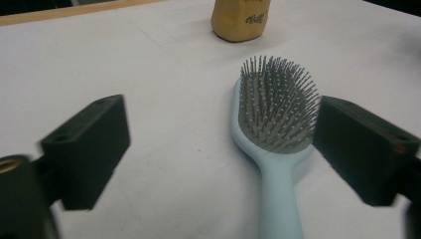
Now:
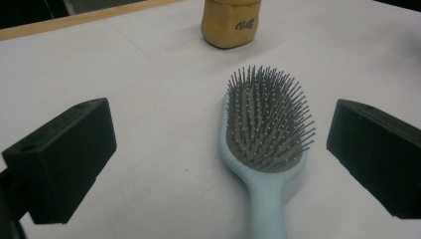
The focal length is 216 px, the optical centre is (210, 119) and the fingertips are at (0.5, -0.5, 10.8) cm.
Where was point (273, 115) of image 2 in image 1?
[285, 98]
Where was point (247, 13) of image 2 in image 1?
[258, 7]
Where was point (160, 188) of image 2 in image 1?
[173, 166]
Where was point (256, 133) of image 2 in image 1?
[269, 115]
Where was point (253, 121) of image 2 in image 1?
[266, 104]
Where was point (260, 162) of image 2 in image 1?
[272, 143]
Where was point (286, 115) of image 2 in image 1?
[298, 99]
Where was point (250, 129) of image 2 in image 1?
[263, 112]
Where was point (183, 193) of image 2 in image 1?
[195, 171]
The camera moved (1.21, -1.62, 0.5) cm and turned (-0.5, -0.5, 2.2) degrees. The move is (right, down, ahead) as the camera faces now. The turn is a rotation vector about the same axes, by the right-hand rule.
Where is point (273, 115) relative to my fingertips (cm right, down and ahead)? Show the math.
In image 1: (285, 98)
Lens distortion: small
With the camera's turn undone = (285, 98) rotated by (0.5, 0.5, -2.2) degrees = (286, 93)
Shift in y = 93 − 115 = -22 px
Pixels from centre = 93 − 119 = -26 px
Depth = (focal length × move down − pixels from centre × move ahead) / shift = (216 × (-1.62) − (-26) × 0.5) / (-22) = (-349.92 − (-13)) / (-22) = -336.92 / (-22) = 15.3 cm
Right of the camera = (x − centre x) × depth / focal length = (273 − 210) × 15.3 / 216 = 4.5 cm
Down from the camera = (y − centre y) × depth / focal length = (115 − 119) × 15.3 / 216 = -0.3 cm
Offset = (right, down, depth) − fingertips = (4.5, -0.3, 15.3) − (0.5, -0.5, 10.8) = (4.0, 0.2, 4.5) cm
Between the fingers? no
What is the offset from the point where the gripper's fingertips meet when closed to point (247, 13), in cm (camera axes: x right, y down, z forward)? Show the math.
In image 1: (258, 7)
Lens distortion: small
With the camera's turn undone = (258, 7) rotated by (0.5, 0.5, -2.2) degrees = (256, 3)
Shift in y = 3 − 13 = -10 px
Pixels from centre = 3 − 119 = -116 px
Depth = (focal length × move down − pixels from centre × move ahead) / shift = (216 × (-1.62) − (-116) × 0.5) / (-10) = (-349.92 − (-58)) / (-10) = -291.92 / (-10) = 29.2 cm
Right of the camera = (x − centre x) × depth / focal length = (247 − 210) × 29.2 / 216 = 5.0 cm
Down from the camera = (y − centre y) × depth / focal length = (13 − 119) × 29.2 / 216 = -14.3 cm
Offset = (right, down, depth) − fingertips = (5.0, -14.3, 29.2) − (0.5, -0.5, 10.8) = (4.5, -13.8, 18.4) cm
Between the fingers? no
